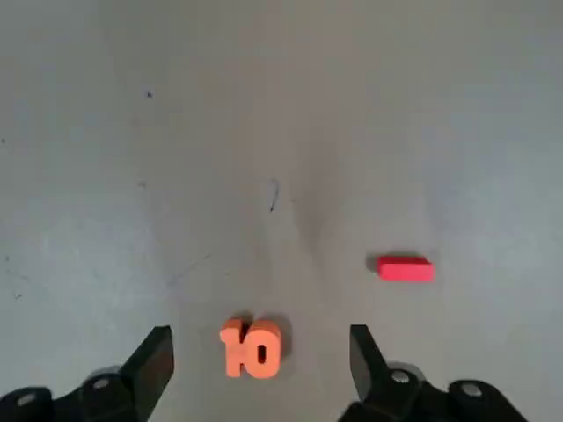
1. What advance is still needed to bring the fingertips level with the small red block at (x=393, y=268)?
5.5 centimetres
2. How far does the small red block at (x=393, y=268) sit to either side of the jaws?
7.6 centimetres right
